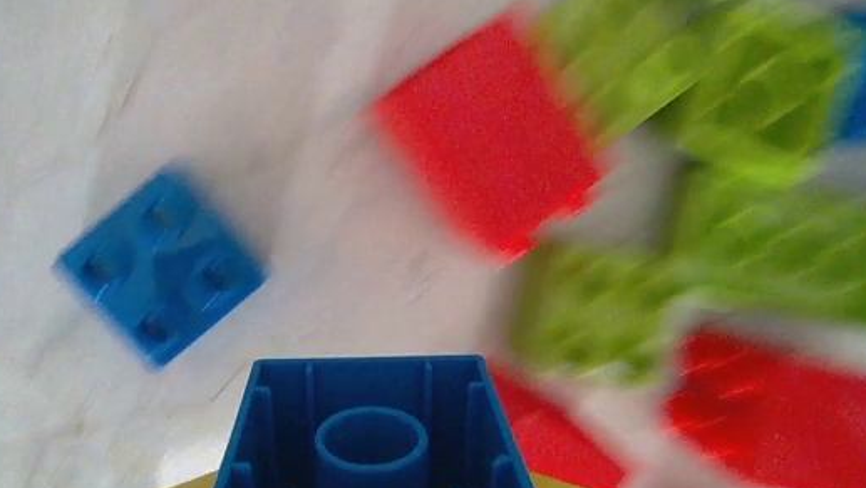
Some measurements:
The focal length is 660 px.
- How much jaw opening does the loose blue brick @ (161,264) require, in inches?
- Best guess: 1.2 in.
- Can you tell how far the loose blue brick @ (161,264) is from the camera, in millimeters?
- I'd say 133 mm.
